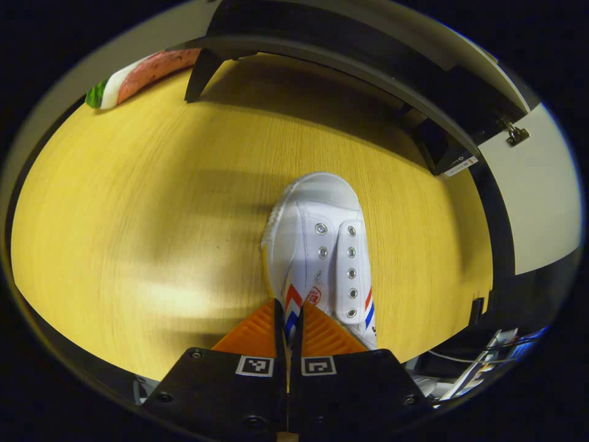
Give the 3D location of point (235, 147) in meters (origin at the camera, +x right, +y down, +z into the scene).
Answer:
(-0.056, -0.079, 0.169)

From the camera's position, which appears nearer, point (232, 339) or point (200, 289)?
point (232, 339)

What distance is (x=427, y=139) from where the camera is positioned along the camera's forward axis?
302mm

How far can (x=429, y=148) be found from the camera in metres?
0.298

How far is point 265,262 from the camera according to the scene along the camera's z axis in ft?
0.437

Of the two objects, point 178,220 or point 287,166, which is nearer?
point 178,220

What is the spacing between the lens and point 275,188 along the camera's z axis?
0.548 ft

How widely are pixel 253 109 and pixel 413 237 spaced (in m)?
0.260

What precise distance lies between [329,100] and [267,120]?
13.6 cm

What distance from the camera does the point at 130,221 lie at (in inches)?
4.55

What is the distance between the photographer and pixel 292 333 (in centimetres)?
10.3

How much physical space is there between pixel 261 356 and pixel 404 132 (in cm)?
42.5

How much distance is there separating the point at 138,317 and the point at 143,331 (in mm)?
13

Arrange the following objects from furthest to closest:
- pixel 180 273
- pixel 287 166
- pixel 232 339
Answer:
pixel 287 166, pixel 180 273, pixel 232 339

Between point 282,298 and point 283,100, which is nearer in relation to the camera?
point 282,298

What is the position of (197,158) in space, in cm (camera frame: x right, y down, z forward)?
(-8.6, -6.4, 15.2)

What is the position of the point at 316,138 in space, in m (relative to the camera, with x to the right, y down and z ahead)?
(0.026, -0.108, 0.208)

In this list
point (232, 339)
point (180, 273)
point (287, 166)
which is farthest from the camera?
point (287, 166)

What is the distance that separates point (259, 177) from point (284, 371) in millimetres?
159

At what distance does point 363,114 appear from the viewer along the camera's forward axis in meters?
0.273

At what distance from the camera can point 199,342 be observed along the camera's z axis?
105 millimetres

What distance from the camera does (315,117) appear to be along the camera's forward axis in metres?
0.224

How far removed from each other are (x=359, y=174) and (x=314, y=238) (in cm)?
11.7
